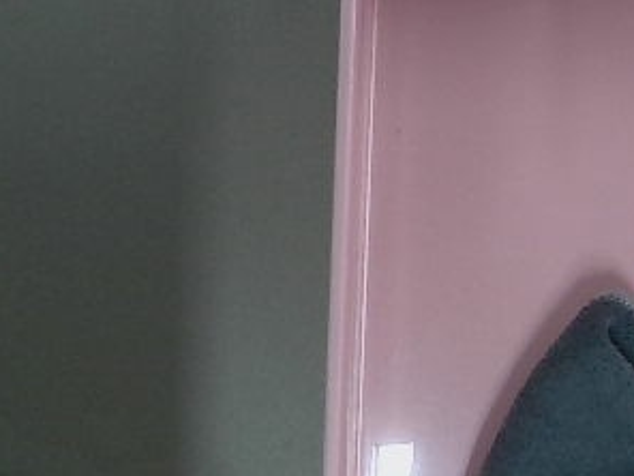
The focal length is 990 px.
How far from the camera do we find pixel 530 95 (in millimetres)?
370

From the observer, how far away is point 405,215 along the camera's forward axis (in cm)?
37.5

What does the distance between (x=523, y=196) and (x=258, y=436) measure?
136mm

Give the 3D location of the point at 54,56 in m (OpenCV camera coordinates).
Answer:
(-0.099, -0.068, 0.377)

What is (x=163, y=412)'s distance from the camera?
1.264ft

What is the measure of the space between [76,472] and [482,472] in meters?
0.15

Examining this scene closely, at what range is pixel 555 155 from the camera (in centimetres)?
37.2

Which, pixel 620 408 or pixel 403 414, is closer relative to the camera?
pixel 620 408

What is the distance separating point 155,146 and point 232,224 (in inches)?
1.62

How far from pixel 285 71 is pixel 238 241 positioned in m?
0.07

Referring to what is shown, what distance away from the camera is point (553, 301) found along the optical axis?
376 millimetres

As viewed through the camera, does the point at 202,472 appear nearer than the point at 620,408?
No

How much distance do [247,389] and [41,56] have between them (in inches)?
5.80

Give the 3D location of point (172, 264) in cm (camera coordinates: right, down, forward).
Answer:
(-5.4, 1.0, 38.1)

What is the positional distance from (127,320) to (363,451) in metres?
0.10

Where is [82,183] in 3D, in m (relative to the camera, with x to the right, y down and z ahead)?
(-0.088, -0.021, 0.381)

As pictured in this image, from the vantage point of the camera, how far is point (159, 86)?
37.7cm

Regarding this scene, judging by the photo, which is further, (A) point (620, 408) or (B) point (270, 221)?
(B) point (270, 221)

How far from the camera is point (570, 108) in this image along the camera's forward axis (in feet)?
1.21

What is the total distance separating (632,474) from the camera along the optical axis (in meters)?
0.35

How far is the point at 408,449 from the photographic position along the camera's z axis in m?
0.38
